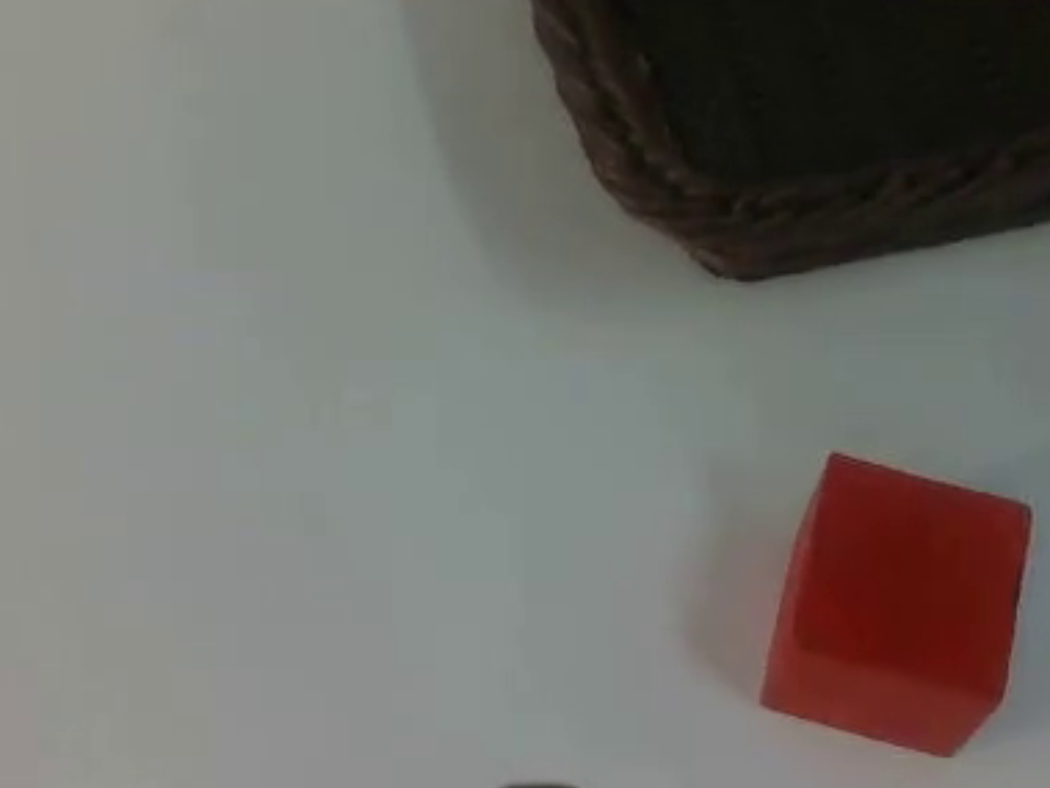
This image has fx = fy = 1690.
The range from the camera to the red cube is 14.9 inches.
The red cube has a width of 2.0 inches.
